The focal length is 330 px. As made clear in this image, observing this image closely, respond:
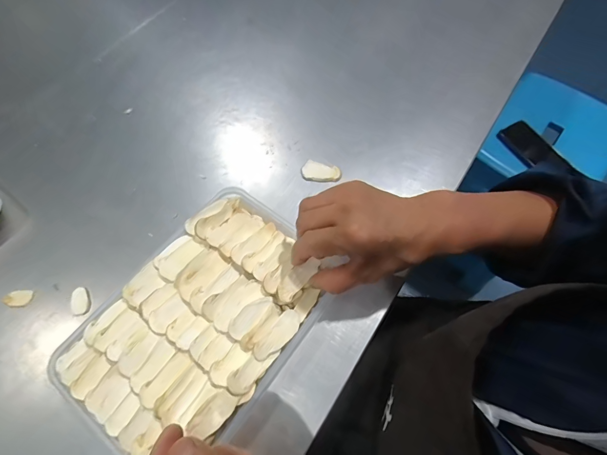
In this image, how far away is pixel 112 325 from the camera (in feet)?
0.925

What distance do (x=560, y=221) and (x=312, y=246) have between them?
211 millimetres

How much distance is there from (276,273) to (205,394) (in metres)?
0.113

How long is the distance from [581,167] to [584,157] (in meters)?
0.063

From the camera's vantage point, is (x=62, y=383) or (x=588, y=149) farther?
(x=588, y=149)

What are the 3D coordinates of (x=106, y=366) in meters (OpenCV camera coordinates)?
(-0.164, 0.116, 0.271)

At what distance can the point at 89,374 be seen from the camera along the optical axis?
0.268m

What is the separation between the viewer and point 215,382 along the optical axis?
263 mm

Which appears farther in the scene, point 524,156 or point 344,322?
point 524,156

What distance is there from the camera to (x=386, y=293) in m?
0.324

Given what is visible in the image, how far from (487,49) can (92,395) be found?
130.1cm

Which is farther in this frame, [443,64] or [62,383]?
[443,64]

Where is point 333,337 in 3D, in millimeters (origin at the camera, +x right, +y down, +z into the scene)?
(29, 104, 308)

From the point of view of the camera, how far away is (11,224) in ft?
1.199

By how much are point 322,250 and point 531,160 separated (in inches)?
26.80

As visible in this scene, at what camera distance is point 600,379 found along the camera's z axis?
0.547 ft

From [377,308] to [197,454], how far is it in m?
0.196

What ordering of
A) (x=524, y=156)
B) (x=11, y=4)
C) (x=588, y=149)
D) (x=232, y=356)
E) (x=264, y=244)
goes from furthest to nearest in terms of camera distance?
(x=588, y=149), (x=524, y=156), (x=11, y=4), (x=264, y=244), (x=232, y=356)

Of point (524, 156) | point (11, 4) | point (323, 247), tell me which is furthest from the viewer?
point (524, 156)

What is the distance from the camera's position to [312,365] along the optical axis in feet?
0.980

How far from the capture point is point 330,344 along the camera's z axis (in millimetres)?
306

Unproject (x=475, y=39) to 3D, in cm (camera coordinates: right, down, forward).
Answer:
(53.1, -58.1, 100.6)

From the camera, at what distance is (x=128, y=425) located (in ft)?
0.830
